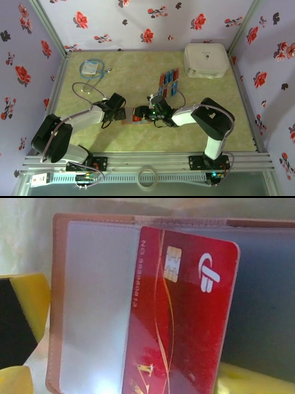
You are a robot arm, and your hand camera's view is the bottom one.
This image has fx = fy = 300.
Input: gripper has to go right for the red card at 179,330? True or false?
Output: true
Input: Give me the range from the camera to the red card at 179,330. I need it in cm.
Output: 8.6
